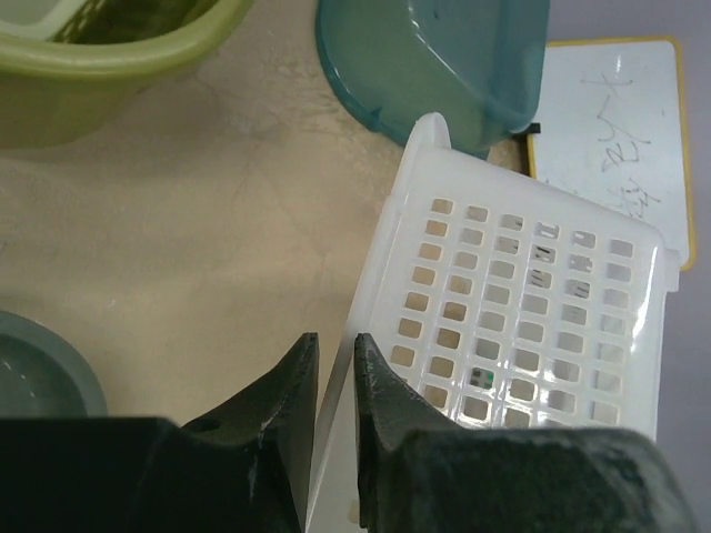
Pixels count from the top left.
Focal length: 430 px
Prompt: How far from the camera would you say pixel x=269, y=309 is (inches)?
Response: 12.9

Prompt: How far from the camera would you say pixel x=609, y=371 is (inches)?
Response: 5.9

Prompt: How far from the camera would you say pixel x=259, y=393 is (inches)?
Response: 3.6

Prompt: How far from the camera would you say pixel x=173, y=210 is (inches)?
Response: 11.2

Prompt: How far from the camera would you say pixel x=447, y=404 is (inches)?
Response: 5.7

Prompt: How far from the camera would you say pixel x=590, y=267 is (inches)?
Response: 6.3

